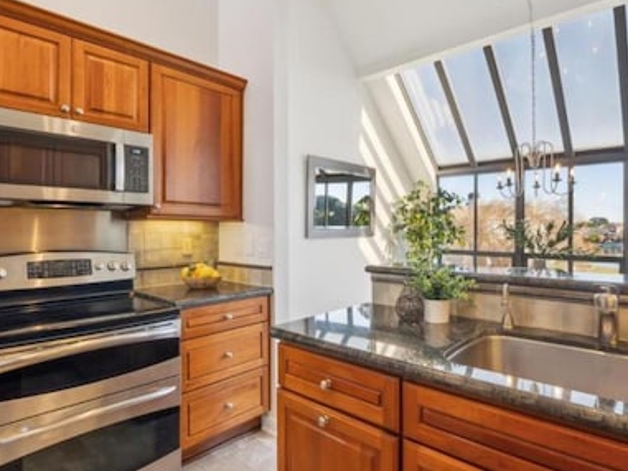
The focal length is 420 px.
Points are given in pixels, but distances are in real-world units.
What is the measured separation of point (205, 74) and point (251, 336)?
1724 millimetres

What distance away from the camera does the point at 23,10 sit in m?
2.08

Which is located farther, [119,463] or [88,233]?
[88,233]

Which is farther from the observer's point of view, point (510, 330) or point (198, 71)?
point (198, 71)

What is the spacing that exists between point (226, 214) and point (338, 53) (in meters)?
1.85

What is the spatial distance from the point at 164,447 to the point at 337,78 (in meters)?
2.98

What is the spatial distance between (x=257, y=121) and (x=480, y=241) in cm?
441

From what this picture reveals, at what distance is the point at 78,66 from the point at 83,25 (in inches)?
8.4

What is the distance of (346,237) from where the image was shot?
11.7 ft

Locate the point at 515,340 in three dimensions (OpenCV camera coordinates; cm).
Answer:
(74, 38, 152)

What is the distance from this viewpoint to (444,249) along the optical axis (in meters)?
1.73

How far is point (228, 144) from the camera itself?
295 centimetres

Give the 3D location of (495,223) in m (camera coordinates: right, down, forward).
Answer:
(2.66, -0.19, 6.00)

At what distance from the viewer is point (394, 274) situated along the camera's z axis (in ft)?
6.55

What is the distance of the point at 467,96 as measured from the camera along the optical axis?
558 cm

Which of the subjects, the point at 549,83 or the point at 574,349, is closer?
the point at 574,349

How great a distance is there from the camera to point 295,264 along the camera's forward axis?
3013mm

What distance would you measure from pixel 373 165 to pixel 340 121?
864mm

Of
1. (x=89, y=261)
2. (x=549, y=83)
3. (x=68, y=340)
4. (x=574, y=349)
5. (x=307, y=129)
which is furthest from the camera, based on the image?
(x=549, y=83)

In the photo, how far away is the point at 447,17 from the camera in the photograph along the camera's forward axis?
12.1 feet

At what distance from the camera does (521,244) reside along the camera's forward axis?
5.50 meters

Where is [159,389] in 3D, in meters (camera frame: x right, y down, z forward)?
(-0.77, 0.78, 2.20)

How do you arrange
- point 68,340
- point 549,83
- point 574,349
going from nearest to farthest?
point 574,349 → point 68,340 → point 549,83
